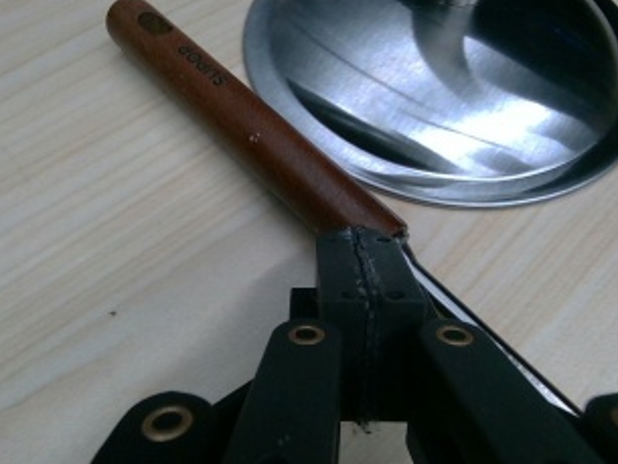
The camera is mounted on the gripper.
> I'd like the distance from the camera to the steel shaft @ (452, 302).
10.2 centimetres
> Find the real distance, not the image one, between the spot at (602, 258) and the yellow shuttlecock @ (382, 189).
not in this picture
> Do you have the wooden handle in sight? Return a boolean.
true
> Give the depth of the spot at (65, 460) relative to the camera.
10.0 centimetres
